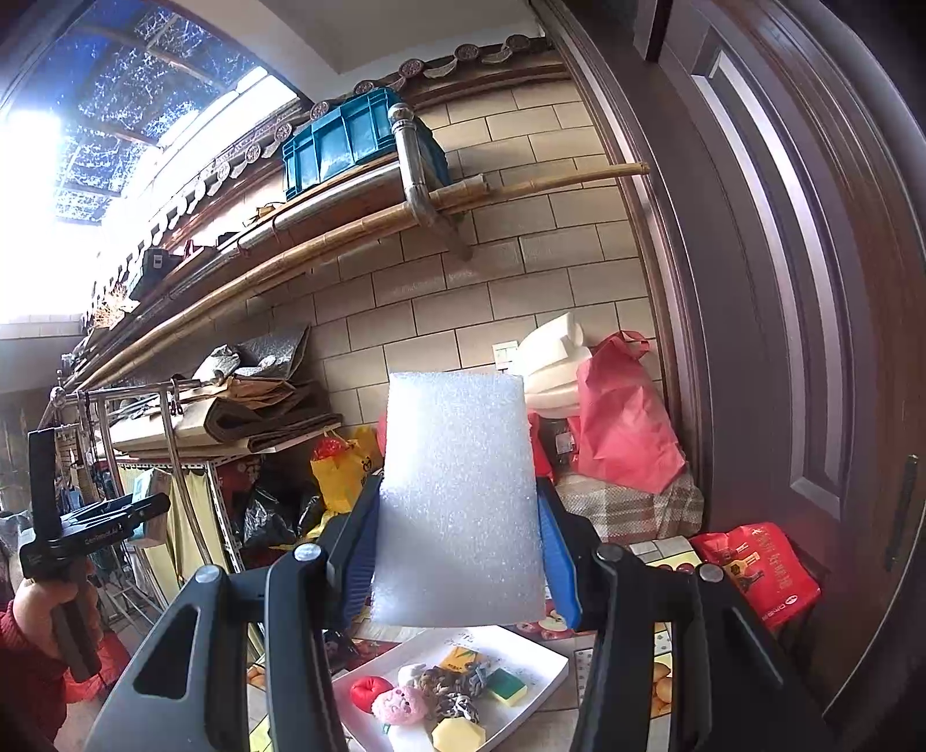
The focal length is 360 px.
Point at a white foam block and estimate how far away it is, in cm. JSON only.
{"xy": [458, 541], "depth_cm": 9.6}
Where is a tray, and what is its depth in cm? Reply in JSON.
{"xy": [538, 667], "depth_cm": 43.0}
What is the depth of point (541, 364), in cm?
88.0
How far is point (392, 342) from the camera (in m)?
1.262
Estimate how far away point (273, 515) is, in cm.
105.7
